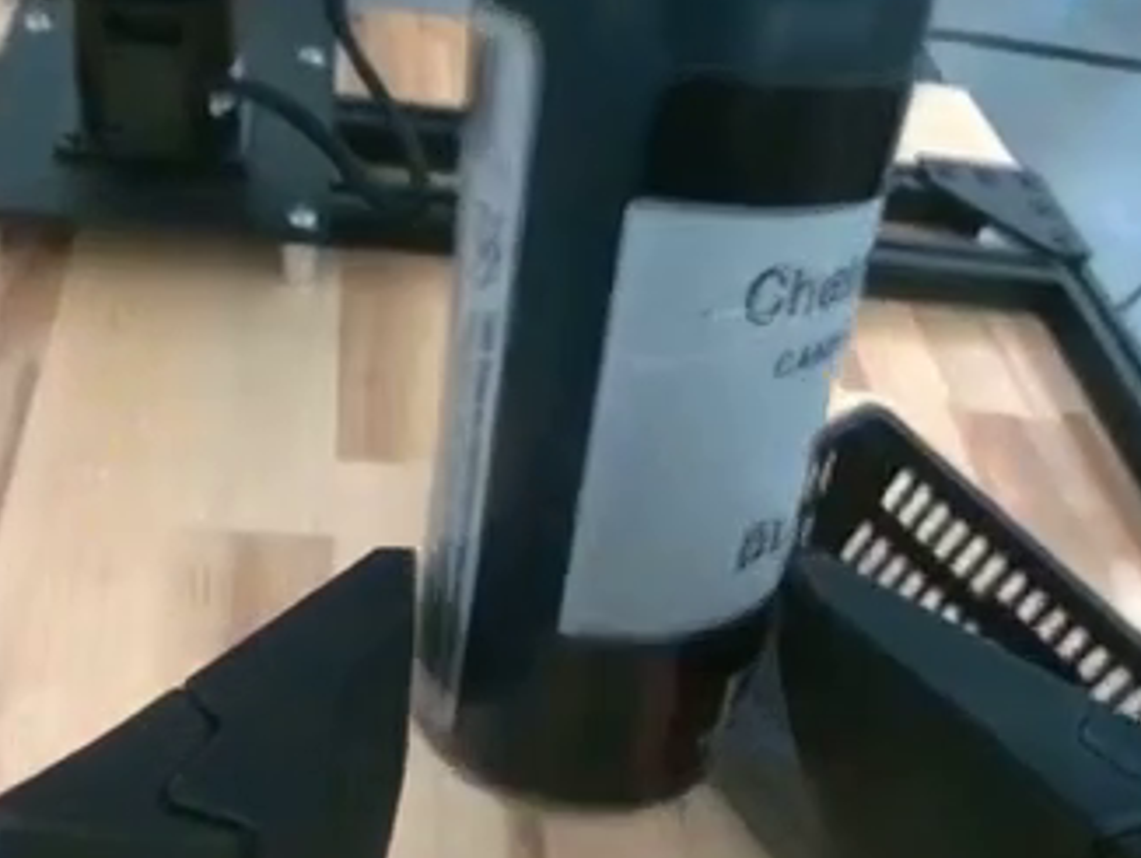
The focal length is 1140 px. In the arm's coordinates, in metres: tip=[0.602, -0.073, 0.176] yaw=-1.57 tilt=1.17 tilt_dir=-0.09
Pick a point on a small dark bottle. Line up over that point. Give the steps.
Small dark bottle: at (610, 393)
Where the gripper would land: (624, 592)
Error right in the picture ≈ -0.010 m
Error up in the picture ≈ -0.007 m, ignoring height (the point only appears above the landing spot because of the viewpoint)
Picture right, in the arm's axes = (cos(yaw), sin(yaw)) = (cos(-1.57), sin(-1.57)) = (0.001, -1.000)
Picture up, in the arm's axes = (-sin(yaw), cos(yaw)) = (1.000, 0.001)
Move = error right × picture right + error up × picture up = -0.010 × (0.001, -1.000) + (-0.007) × (1.000, 0.001) = (-0.007, 0.010) m
New position = tip + move = (0.602, -0.073) + (-0.007, 0.010) = (0.595, -0.063) m
Distance to move = √((-0.007)² + 0.010²) = 0.012 m
Lined up before the move (within 0.02 m)? 0.012 < 0.02, so yes
